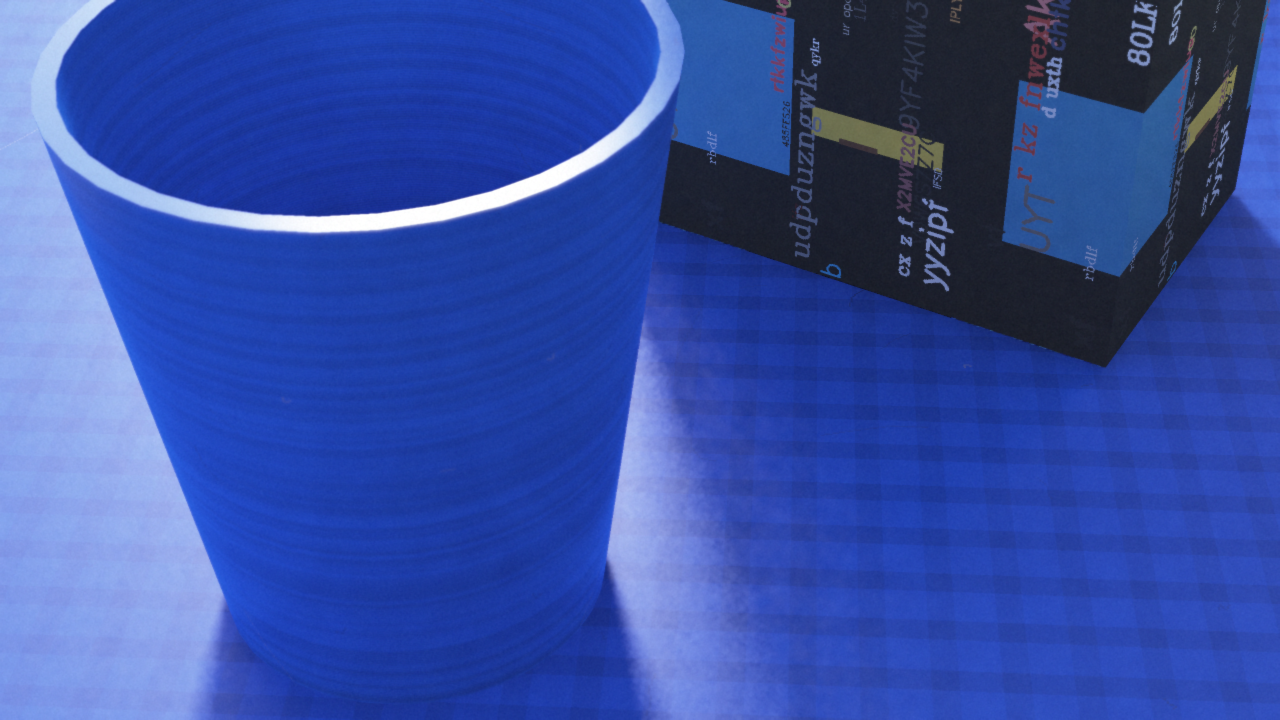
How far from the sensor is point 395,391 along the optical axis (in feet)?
0.815

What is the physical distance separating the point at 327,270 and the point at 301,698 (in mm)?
85

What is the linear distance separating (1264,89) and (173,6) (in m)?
0.242

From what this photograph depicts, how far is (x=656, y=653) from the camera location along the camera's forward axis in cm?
30.0

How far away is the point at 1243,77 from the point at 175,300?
0.213 m

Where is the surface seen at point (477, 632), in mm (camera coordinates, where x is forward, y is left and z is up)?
(285, 23, -38)

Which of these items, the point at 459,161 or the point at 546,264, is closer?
the point at 546,264

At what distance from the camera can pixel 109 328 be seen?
36.7 centimetres

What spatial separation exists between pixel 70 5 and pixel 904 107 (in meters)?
0.215

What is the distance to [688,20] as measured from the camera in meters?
0.361

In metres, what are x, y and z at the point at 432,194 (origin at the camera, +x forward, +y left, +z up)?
(0.313, 0.032, 0.025)

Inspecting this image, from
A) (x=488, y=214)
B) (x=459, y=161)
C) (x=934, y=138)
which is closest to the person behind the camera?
(x=488, y=214)

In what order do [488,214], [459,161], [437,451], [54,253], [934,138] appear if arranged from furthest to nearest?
1. [54,253]
2. [934,138]
3. [459,161]
4. [437,451]
5. [488,214]

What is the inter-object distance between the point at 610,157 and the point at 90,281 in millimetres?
169

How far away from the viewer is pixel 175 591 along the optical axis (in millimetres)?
312

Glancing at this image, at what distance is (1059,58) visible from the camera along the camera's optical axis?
325mm

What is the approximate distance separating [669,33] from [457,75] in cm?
4.8

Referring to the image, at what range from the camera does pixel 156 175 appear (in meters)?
0.288

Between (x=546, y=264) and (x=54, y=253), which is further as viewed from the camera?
(x=54, y=253)

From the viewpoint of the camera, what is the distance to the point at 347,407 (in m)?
0.250

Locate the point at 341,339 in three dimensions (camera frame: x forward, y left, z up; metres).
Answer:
(0.242, 0.035, 0.002)

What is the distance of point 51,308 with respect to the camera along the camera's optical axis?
37.2 cm

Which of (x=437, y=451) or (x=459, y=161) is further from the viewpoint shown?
(x=459, y=161)
